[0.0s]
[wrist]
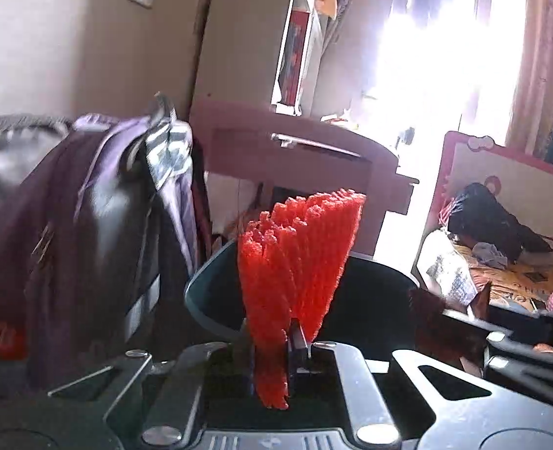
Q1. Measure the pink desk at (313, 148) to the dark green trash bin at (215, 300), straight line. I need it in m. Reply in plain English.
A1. Around 0.566 metres, point to point.

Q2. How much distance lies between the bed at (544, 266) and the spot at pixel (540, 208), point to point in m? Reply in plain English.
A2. Roughly 0.415 metres in a straight line.

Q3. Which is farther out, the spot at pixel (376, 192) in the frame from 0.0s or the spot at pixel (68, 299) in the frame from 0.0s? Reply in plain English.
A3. The spot at pixel (376, 192) in the frame from 0.0s.

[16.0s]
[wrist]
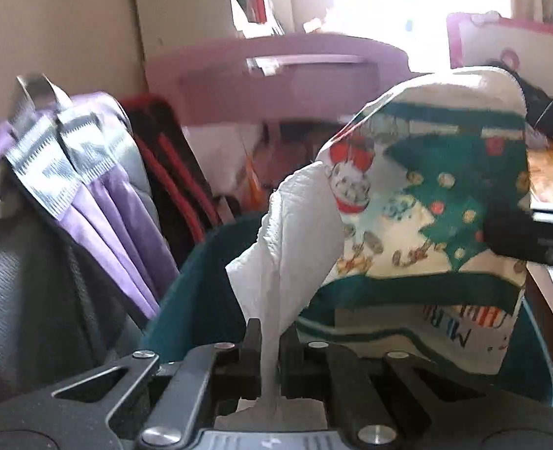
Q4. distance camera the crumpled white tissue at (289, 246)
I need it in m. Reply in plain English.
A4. Roughly 0.128 metres from the viewpoint.

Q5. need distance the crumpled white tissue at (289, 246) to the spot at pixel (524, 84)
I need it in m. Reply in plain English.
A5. I'd say 1.797 metres.

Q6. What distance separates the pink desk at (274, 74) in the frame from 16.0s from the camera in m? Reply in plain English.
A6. Around 0.660 metres.

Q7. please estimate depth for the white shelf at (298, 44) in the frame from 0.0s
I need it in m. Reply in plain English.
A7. Looks like 0.939 metres.

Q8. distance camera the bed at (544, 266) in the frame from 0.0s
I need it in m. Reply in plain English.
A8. The camera is 1.579 metres from the bed at (544, 266) in the frame from 0.0s.

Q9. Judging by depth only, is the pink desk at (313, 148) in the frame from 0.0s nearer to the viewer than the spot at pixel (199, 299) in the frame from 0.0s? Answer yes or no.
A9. no

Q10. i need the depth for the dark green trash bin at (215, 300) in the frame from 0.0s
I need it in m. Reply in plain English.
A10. Roughly 0.385 metres from the viewpoint.

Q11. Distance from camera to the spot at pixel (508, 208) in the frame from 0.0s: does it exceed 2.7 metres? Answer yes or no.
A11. no

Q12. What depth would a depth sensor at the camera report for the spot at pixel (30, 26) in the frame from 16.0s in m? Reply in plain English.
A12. 0.373 metres or so.

